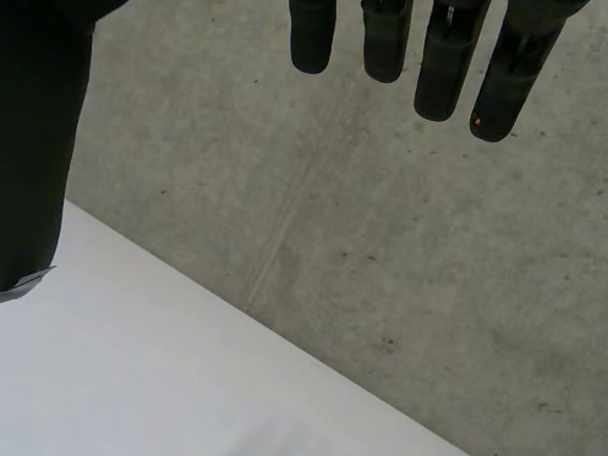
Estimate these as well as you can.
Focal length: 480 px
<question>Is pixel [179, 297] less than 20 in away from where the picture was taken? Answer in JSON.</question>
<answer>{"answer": false}</answer>
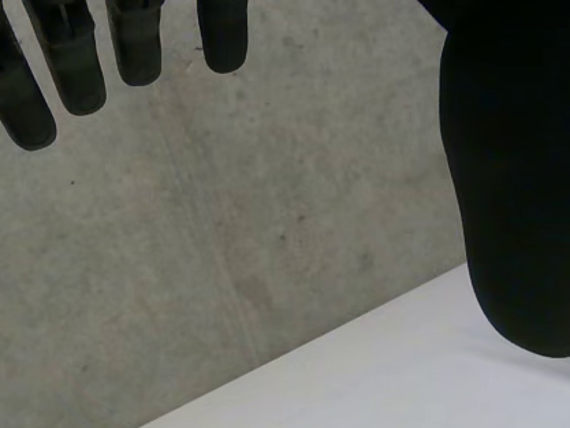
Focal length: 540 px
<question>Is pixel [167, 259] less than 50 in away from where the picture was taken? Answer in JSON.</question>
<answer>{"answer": true}</answer>
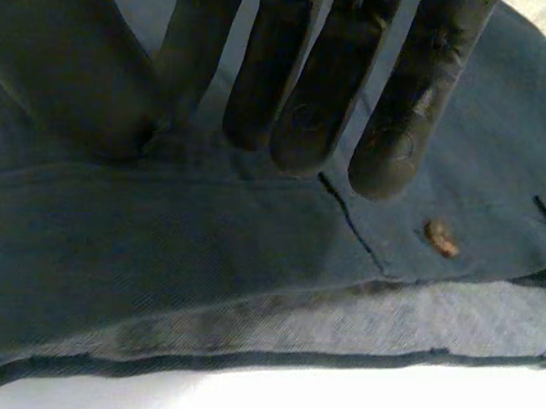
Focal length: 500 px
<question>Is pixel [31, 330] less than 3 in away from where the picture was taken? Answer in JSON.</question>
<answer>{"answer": false}</answer>
